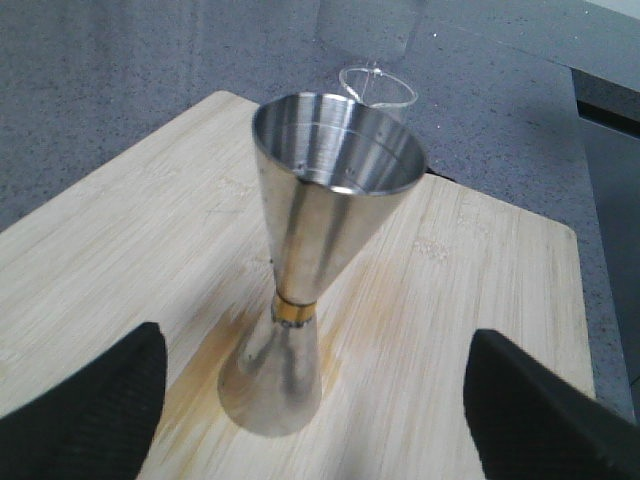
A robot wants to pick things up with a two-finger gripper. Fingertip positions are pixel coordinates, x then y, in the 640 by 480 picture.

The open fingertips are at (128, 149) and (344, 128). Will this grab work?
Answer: No

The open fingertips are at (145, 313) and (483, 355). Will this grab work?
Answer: No

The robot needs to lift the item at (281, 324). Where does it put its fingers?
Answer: [[199, 190], [426, 260]]

